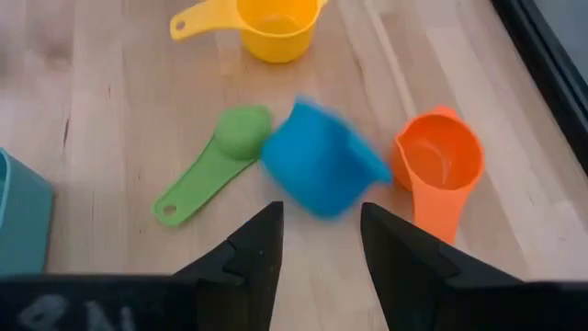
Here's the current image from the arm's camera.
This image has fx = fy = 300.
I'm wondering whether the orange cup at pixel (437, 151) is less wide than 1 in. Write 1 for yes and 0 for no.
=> 0
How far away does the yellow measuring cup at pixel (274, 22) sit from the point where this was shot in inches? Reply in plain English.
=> The distance between the camera and the yellow measuring cup at pixel (274, 22) comes out to 12.5 in.
